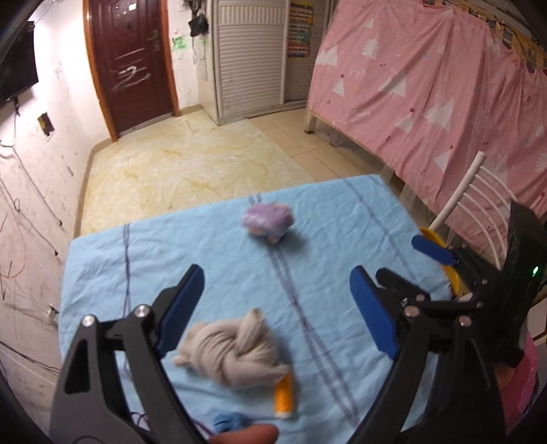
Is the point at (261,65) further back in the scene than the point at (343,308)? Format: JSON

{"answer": true}

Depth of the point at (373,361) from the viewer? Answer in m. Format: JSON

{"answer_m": 0.17}

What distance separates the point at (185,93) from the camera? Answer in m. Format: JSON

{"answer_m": 1.97}

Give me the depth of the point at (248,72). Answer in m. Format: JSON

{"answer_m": 1.65}

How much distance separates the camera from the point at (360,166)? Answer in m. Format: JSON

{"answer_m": 1.59}

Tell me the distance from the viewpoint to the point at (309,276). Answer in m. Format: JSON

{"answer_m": 0.24}

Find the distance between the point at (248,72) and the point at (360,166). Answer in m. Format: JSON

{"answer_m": 1.35}

